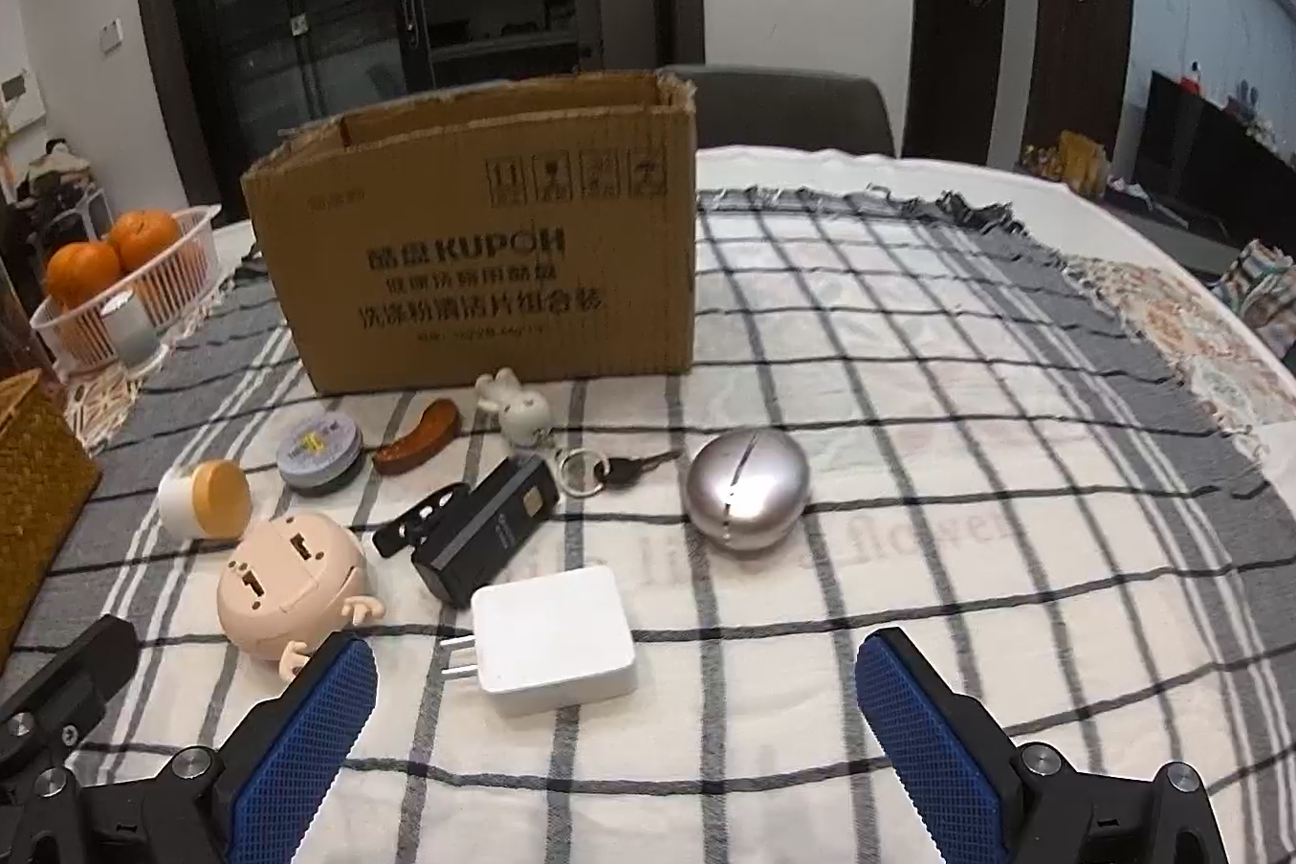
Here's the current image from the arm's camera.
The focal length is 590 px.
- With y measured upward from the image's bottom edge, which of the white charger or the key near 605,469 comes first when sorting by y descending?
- The key
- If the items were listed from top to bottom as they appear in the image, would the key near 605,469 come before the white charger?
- Yes
